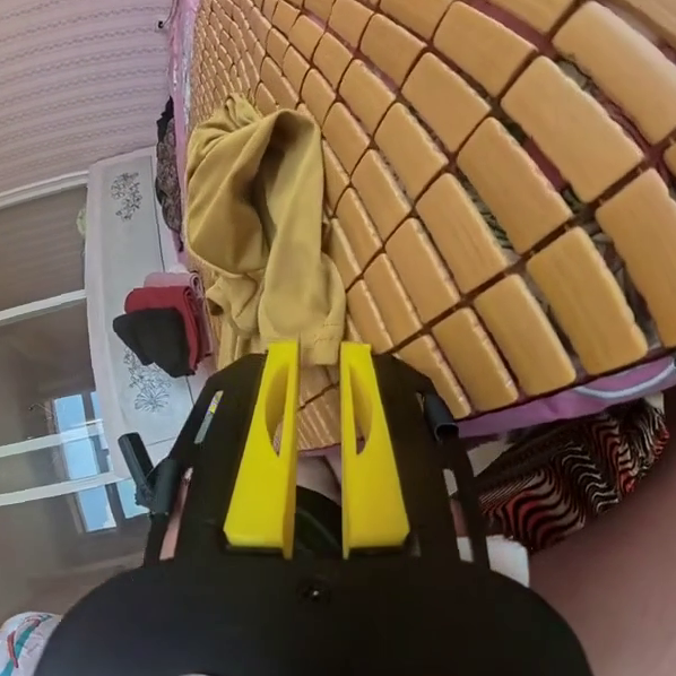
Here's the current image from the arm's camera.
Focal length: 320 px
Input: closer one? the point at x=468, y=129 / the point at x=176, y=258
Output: the point at x=468, y=129
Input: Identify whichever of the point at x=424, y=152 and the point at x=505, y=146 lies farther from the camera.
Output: the point at x=424, y=152
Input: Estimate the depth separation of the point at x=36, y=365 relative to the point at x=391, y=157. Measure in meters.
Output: approximately 0.999 m
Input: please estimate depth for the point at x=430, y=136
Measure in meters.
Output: approximately 0.089 m
